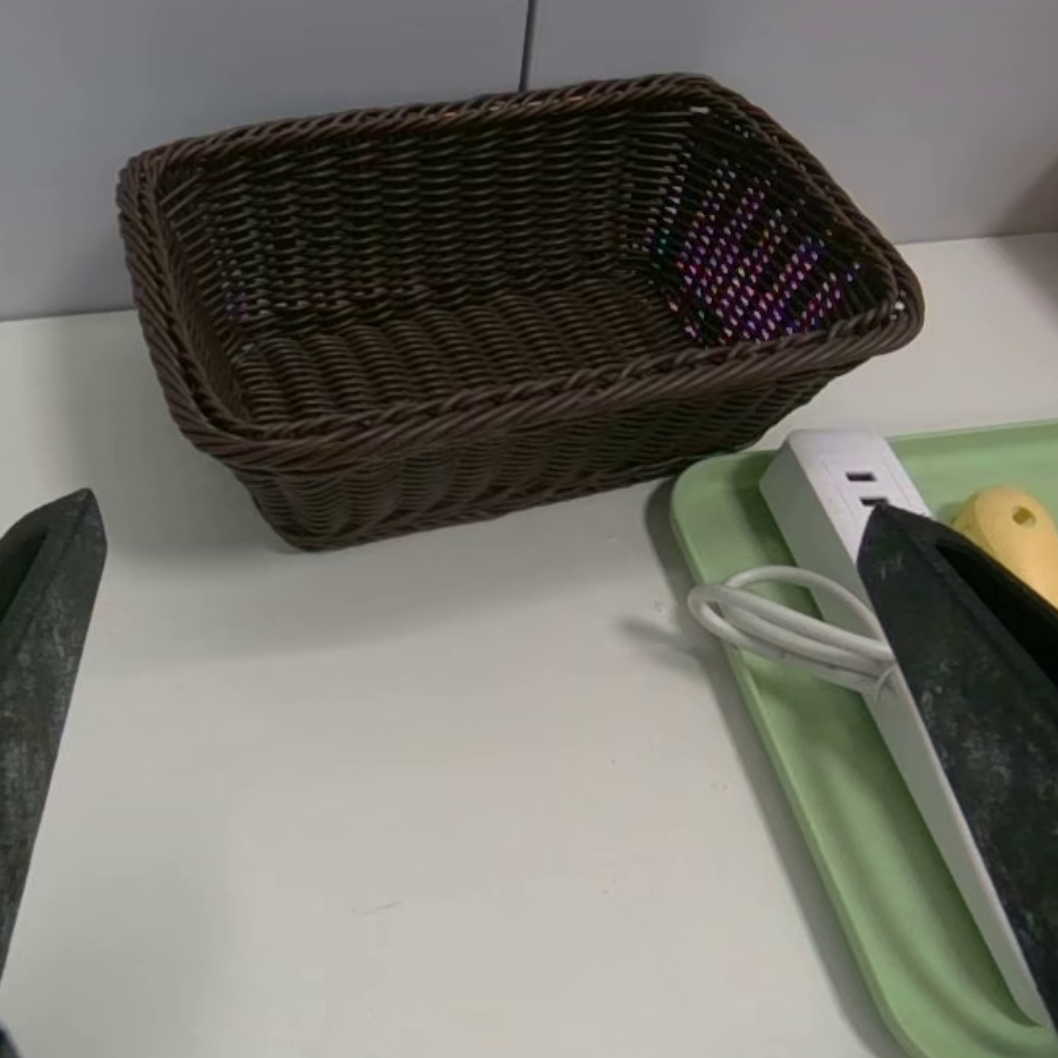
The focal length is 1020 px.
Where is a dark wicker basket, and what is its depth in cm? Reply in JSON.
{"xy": [503, 299], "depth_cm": 52.8}
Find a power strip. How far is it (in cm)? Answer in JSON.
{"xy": [834, 478], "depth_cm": 41.5}
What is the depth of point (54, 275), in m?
0.516
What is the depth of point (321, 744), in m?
0.378
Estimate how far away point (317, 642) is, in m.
0.406
